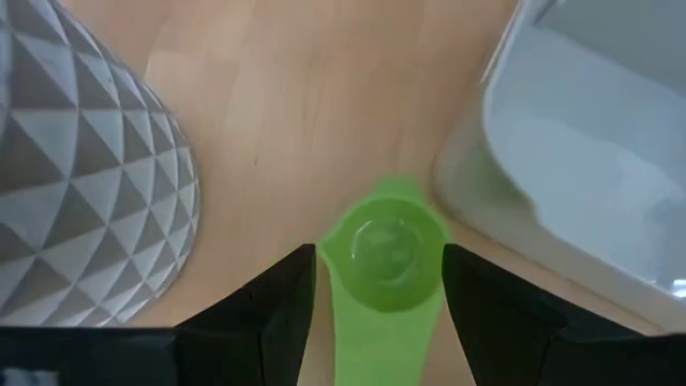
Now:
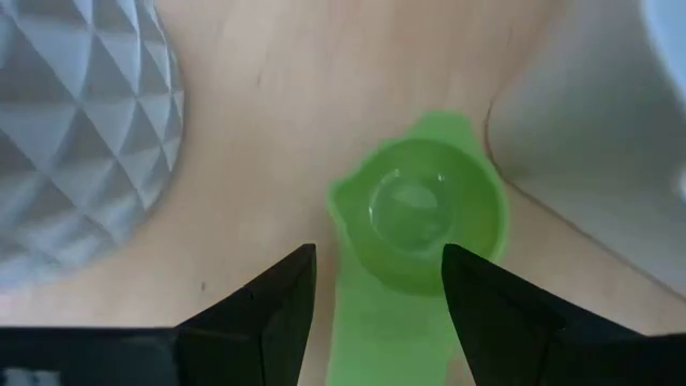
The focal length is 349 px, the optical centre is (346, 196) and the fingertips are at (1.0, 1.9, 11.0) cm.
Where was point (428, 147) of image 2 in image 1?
[388, 202]
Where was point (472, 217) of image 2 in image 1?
[428, 250]
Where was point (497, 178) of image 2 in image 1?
[444, 219]
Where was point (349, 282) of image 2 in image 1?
[345, 311]
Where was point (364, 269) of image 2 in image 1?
[354, 300]
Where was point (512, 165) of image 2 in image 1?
[453, 208]
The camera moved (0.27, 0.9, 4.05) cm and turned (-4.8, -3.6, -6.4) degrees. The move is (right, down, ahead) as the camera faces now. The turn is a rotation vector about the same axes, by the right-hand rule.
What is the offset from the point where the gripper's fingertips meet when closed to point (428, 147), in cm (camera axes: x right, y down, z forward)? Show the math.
Same point in image 1: (388, 202)
Lens distortion: small
Corrected for the turn = (388, 202) rotated by (4.8, 3.6, 6.4) degrees = (411, 179)
Shift in y = 179 - 147 = 32 px
Pixels from centre = 179 - 196 = -17 px
Depth = (focal length * move down - pixels from centre * move ahead) / shift = (349 * 0.9 - (-17) * 4.05) / 32 = (314.1 - (-68.85)) / 32 = 382.95 / 32 = 12.0 cm
Right of the camera = (x - centre x) * depth / focal length = (428 - 346) * 12.0 / 349 = 2.8 cm
Down from the camera = (y - centre y) * depth / focal length = (147 - 196) * 12.0 / 349 = -1.7 cm
From the fingertips = (right, down, depth) - fingertips = (2.8, -1.7, 12.0) - (1.0, 1.9, 11.0) = (1.8, -3.6, 1.0) cm
Between the fingers? no
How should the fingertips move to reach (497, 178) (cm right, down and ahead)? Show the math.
Same point in image 1: (444, 219)
Lens distortion: small
Corrected for the turn = (444, 219) rotated by (4.8, 3.6, 6.4) degrees = (466, 202)
Shift in x = 466 - 497 = -31 px
Pixels from centre = 466 - 346 = 120 px
Depth = (focal length * move right - pixels from centre * move ahead) / shift = (349 * 0.27 - 120 * 4.05) / (-31) = (94.23 - 486) / (-31) = -391.77 / (-31) = 12.6 cm
Right of the camera = (x - centre x) * depth / focal length = (497 - 346) * 12.6 / 349 = 5.5 cm
Down from the camera = (y - centre y) * depth / focal length = (178 - 196) * 12.6 / 349 = -0.6 cm
From the fingertips = (right, down, depth) - fingertips = (5.5, -0.6, 12.6) - (1.0, 1.9, 11.0) = (4.5, -2.5, 1.6) cm
Between the fingers? no
